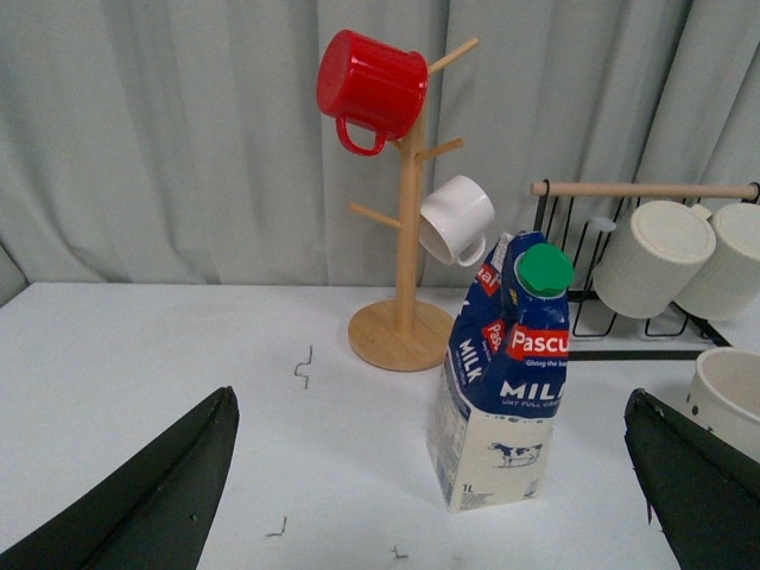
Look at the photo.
The side of the image the small white mug at [663, 244] must move toward to reach the cup is the left.
Carrying the red mug at [371, 82] to the small white mug at [663, 244] means a horizontal move to the right in the frame.
Sliding the cup over to the red mug at [371, 82] would move it in the image in this vertical direction: up.
Toward the red mug at [371, 82], the small white mug at [663, 244] must move in the image in this vertical direction: up.
